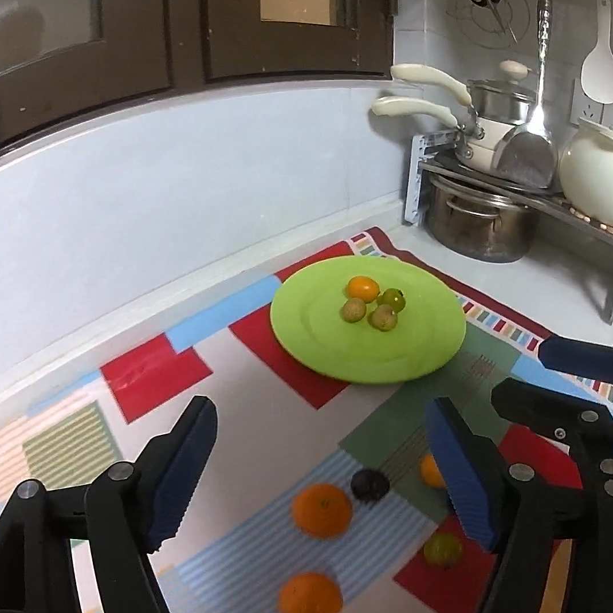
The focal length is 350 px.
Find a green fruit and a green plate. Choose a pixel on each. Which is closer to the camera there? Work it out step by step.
Green fruit: pixel (442, 549), depth: about 18.6 cm
Green plate: pixel (416, 352), depth: about 35.4 cm
Compare the depths: 18.6 < 35.4
Closer: green fruit
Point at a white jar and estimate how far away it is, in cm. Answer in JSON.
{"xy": [605, 183], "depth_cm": 31.2}
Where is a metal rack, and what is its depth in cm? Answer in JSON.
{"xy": [525, 190], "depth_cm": 41.4}
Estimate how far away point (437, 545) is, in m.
0.189
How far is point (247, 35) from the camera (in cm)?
32.9
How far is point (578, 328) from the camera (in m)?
0.385
